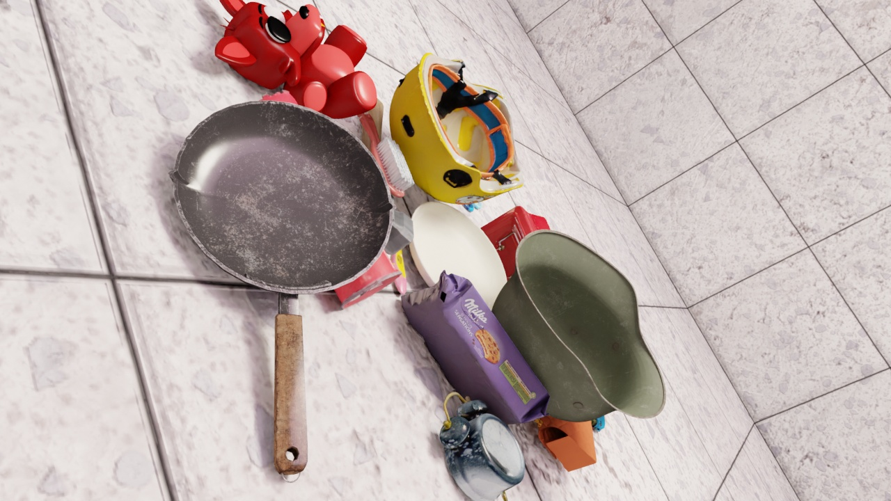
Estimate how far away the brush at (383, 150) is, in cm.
83.7
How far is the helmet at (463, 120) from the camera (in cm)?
92.8
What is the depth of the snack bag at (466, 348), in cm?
75.7
